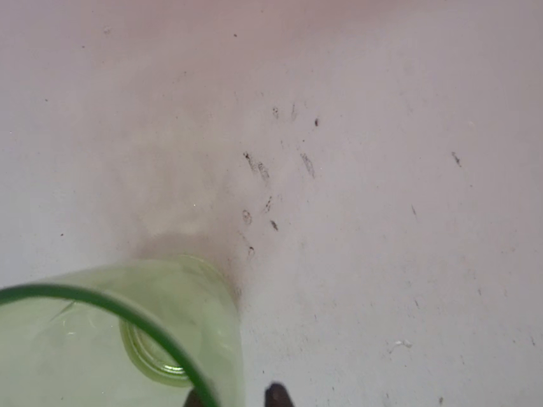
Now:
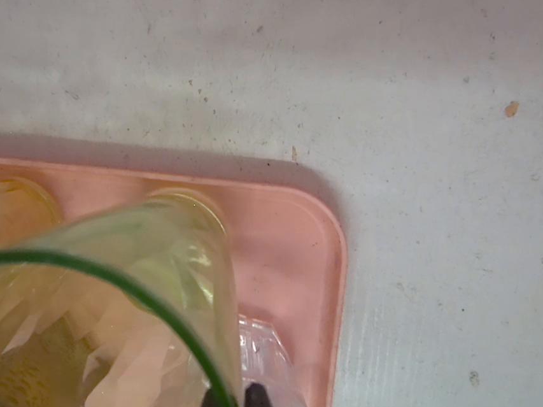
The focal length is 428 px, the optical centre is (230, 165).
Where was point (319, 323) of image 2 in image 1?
out of view
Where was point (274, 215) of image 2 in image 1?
out of view
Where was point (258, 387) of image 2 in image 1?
on the gripper
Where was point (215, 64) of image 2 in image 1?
out of view
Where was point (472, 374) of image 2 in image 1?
out of view
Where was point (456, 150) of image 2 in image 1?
out of view
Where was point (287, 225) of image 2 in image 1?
out of view
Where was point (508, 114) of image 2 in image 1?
out of view
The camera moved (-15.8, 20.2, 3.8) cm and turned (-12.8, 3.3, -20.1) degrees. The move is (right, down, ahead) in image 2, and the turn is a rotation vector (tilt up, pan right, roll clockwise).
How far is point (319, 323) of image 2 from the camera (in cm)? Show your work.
Match in image 1: out of view, so can't triangulate
Depth by eye ≈ 23.1 cm
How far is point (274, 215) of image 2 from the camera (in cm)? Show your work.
Match in image 1: out of view, so can't triangulate
Depth by eye ≈ 22.5 cm
